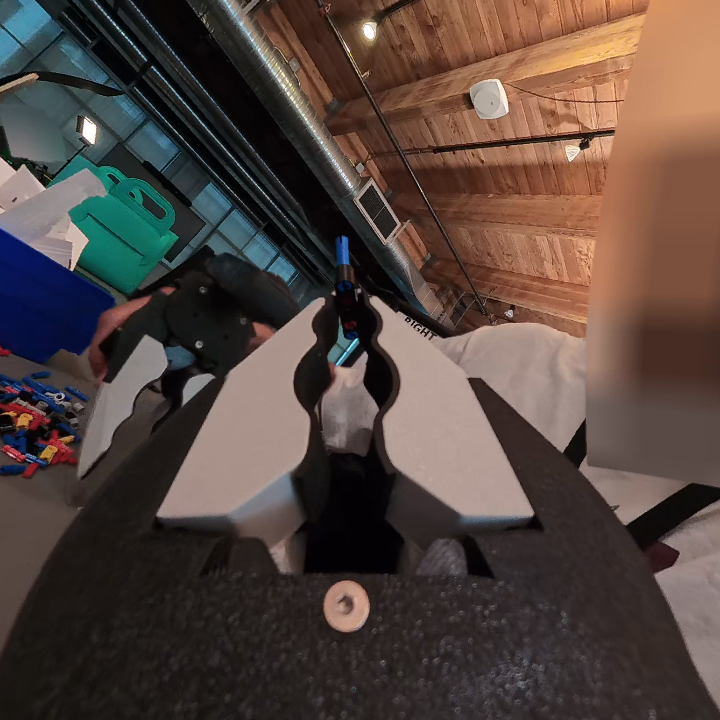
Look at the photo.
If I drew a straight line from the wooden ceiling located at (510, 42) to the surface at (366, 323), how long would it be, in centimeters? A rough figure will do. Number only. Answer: 335
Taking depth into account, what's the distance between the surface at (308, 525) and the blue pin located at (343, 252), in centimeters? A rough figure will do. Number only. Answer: 12
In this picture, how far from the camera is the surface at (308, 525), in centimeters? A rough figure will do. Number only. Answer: 17
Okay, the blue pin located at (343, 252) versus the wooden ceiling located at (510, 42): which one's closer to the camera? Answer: blue pin
